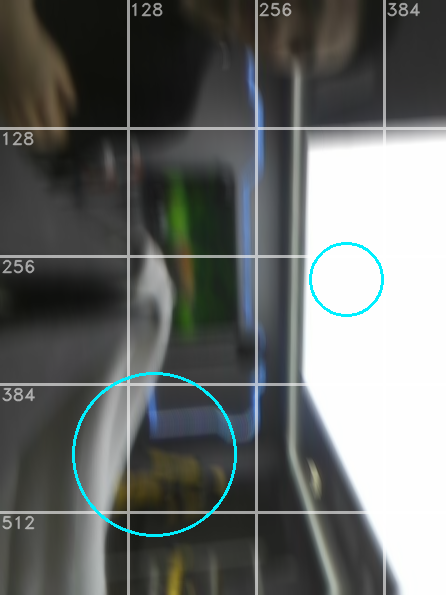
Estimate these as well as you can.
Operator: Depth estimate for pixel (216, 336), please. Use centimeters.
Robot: 501 cm
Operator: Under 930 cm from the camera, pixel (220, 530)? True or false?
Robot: True
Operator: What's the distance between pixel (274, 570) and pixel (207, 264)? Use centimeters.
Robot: 316 cm
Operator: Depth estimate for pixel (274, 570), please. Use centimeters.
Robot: 467 cm
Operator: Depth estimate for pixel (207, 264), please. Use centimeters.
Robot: 474 cm
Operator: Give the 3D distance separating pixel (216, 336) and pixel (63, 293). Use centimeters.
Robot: 494 cm
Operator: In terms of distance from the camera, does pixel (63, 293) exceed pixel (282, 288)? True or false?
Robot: False
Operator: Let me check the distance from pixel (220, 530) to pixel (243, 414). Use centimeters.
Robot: 127 cm
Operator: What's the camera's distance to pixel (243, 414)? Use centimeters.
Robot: 561 cm
